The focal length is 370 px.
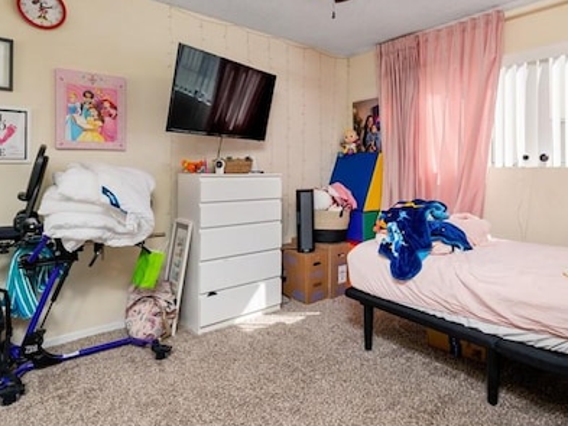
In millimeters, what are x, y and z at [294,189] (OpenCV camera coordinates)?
(121, -259, 3844)

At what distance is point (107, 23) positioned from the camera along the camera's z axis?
2.64 m

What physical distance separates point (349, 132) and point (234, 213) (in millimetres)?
1817

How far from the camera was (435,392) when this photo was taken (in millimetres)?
1958

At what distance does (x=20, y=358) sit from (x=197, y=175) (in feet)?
4.82

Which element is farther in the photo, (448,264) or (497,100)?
(497,100)

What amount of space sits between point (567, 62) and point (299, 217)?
95.1 inches

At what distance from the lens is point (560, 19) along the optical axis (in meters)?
2.48

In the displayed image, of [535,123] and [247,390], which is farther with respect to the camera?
[535,123]

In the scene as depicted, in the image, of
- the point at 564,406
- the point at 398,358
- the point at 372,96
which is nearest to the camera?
the point at 564,406

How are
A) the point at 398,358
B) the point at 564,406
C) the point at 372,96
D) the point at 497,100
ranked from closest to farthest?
the point at 564,406 → the point at 398,358 → the point at 497,100 → the point at 372,96

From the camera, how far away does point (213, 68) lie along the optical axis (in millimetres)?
2706

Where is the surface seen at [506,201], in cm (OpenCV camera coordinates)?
(181, -10, 288)

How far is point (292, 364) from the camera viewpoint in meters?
2.28

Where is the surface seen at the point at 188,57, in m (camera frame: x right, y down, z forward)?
(-0.66, -1.10, 2.53)

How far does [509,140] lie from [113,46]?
3154 millimetres

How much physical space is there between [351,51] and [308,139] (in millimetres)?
1093

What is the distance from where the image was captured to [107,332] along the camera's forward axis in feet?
9.37

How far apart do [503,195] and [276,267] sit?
1.95 metres

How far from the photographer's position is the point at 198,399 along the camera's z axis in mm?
1980

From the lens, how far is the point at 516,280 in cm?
169

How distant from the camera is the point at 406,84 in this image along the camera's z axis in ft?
11.0

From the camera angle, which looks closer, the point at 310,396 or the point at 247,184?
the point at 310,396
